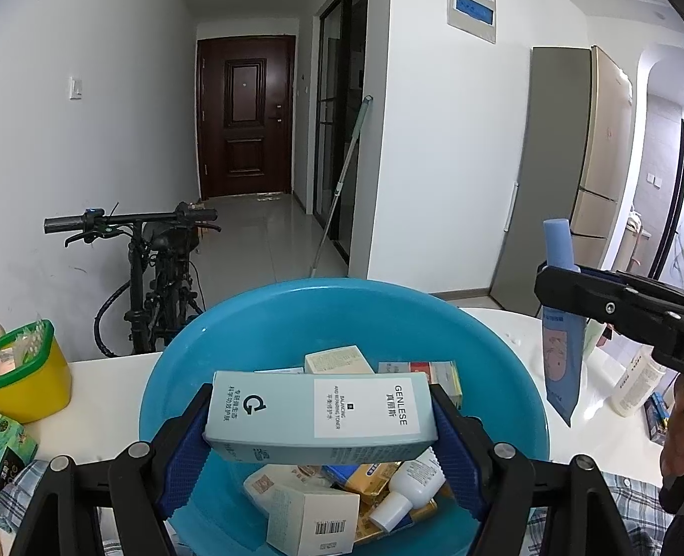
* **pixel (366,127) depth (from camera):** 1.46 metres
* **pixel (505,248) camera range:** 1.77 metres
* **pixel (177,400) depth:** 0.21 metres
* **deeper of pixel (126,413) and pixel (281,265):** pixel (281,265)
